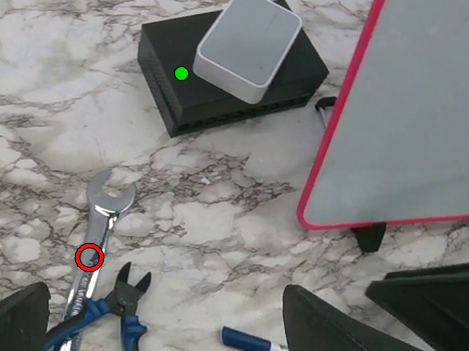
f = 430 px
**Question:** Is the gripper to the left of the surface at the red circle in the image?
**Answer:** no

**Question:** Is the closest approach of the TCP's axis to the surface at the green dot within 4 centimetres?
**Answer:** no

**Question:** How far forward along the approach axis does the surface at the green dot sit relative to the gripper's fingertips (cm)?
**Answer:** approx. 27.9 centimetres

